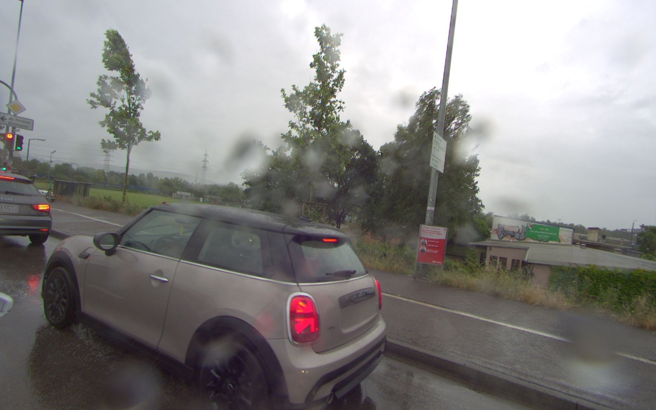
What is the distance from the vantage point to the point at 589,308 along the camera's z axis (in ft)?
21.9

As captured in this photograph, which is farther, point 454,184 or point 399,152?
point 454,184

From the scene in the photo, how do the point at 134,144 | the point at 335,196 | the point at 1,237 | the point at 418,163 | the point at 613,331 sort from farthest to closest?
the point at 335,196 → the point at 418,163 → the point at 134,144 → the point at 1,237 → the point at 613,331

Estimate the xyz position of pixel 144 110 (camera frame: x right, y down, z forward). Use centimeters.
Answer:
(-1014, -543, 1844)

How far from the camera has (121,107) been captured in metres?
17.3

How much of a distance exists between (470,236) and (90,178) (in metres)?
45.6

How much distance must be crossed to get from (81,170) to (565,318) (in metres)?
24.3

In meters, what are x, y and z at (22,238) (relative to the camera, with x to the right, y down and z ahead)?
(-6.26, 0.47, 6.86)

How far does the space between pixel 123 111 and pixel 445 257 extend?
17560 millimetres

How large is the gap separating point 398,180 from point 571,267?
18.5 m

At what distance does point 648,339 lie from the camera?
534cm

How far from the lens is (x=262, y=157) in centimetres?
4272

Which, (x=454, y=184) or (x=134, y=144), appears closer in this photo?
(x=134, y=144)

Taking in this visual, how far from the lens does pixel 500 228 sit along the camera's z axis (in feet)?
168

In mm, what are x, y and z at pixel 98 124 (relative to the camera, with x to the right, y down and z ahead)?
(-12047, -4529, 17612)

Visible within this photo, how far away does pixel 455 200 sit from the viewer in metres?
35.2

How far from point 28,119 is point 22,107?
24.1 inches

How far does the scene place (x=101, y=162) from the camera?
68.3ft

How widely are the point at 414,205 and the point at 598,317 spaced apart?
1060 inches

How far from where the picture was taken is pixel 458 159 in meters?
34.3

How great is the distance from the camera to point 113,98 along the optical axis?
1636cm

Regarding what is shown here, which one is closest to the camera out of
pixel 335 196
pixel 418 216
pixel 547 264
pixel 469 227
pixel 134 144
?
pixel 547 264

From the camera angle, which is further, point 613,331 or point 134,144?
point 134,144
